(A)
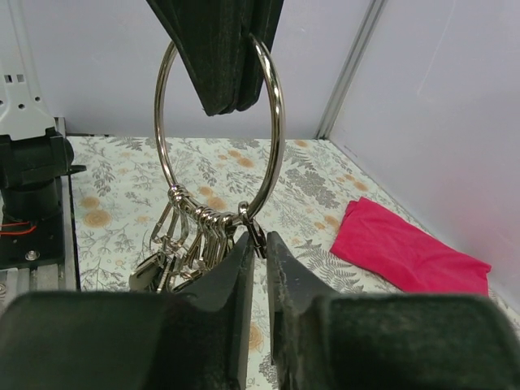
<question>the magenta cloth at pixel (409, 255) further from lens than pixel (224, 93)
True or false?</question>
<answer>True.</answer>
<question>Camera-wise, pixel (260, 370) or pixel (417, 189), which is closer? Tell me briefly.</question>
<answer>Out of pixel (260, 370) and pixel (417, 189), closest to the camera is pixel (260, 370).</answer>
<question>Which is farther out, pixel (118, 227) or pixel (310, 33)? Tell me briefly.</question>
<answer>Between pixel (310, 33) and pixel (118, 227), the one that lies farther from the camera is pixel (310, 33).</answer>
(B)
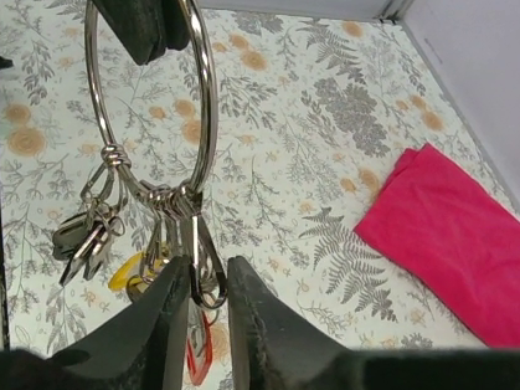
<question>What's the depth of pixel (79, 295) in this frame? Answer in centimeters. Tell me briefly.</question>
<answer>Pixel (79, 295) lies at roughly 44.4 centimeters from the camera.</answer>
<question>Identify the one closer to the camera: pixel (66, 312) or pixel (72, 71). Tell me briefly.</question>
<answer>From the camera's viewpoint, the closer of pixel (66, 312) and pixel (72, 71) is pixel (66, 312).</answer>
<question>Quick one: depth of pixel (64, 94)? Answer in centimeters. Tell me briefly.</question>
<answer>The estimated depth of pixel (64, 94) from the camera is 56.4 centimeters.</answer>
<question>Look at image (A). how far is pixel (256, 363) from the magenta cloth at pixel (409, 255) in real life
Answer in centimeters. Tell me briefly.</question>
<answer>Straight-line distance, the magenta cloth at pixel (409, 255) to pixel (256, 363): 38.0 centimeters.</answer>
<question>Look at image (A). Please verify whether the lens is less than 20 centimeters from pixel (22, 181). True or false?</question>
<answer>False.</answer>
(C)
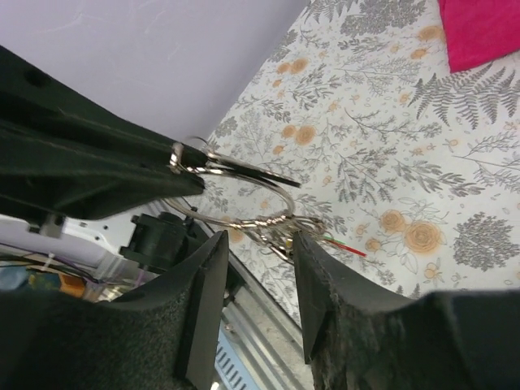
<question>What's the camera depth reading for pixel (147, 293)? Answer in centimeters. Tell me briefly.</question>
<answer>In this image, the depth of pixel (147, 293) is roughly 7.7 centimeters.</answer>
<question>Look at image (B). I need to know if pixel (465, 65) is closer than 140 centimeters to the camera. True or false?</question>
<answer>True.</answer>
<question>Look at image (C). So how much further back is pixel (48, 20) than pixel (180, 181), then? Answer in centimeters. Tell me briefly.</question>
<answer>The distance from the camera to pixel (48, 20) exceeds that to pixel (180, 181) by 38.6 centimeters.</answer>
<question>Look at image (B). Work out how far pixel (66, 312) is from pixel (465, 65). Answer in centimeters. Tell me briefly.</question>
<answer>The distance separating pixel (66, 312) and pixel (465, 65) is roughly 75.2 centimeters.</answer>
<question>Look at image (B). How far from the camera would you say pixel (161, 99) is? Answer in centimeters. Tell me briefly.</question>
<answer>The estimated depth of pixel (161, 99) from the camera is 61.6 centimeters.</answer>
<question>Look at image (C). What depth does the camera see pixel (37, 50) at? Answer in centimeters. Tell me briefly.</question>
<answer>Pixel (37, 50) lies at roughly 54.5 centimeters from the camera.</answer>
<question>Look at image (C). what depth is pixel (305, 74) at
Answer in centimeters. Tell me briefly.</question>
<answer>The distance from the camera to pixel (305, 74) is 61.4 centimeters.</answer>
